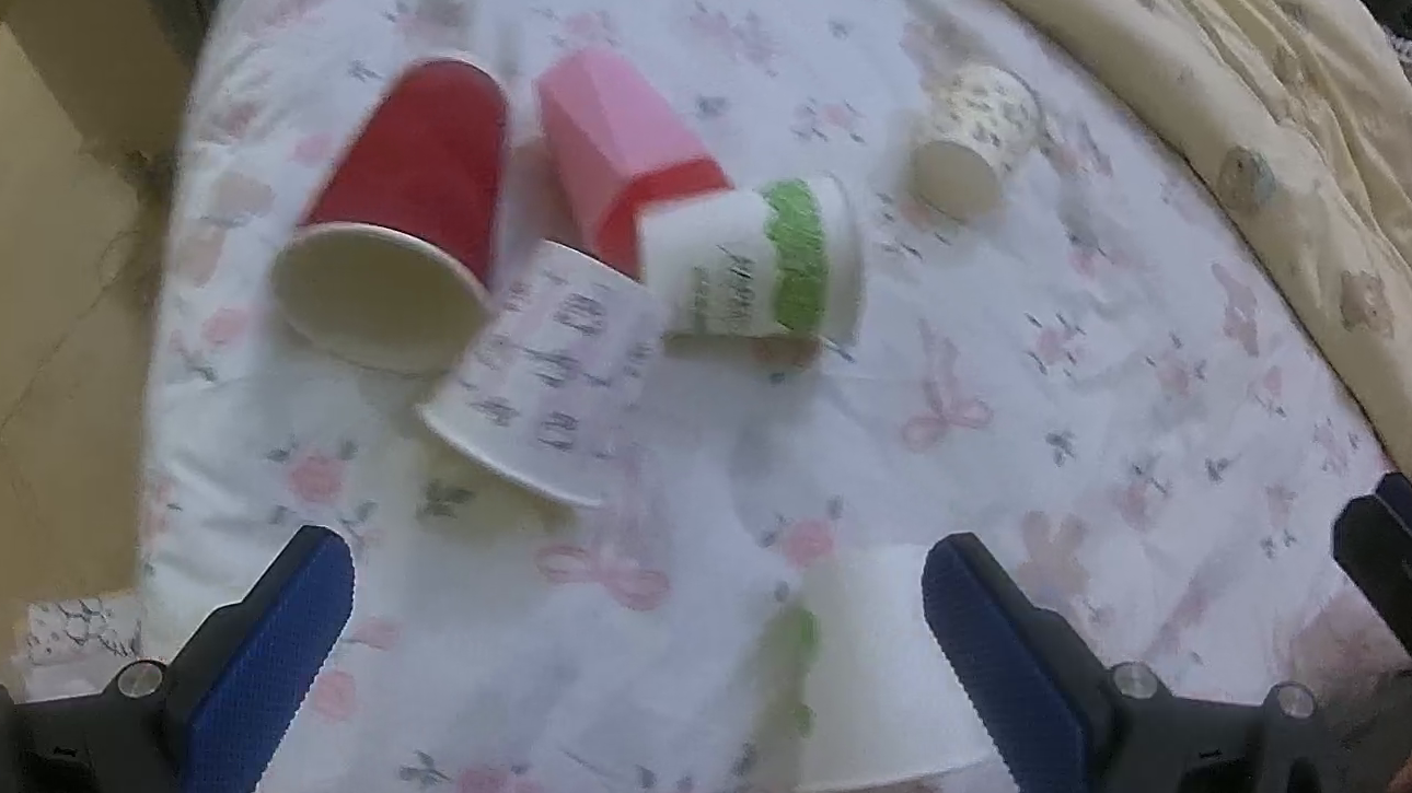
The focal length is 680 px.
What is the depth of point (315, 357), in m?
0.259
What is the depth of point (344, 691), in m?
0.200
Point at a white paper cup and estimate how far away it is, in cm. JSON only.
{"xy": [536, 398], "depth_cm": 20.3}
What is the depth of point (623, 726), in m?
0.216
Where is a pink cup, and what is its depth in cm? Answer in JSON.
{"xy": [622, 147], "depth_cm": 25.9}
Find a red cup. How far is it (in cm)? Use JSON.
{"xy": [385, 270], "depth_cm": 22.0}
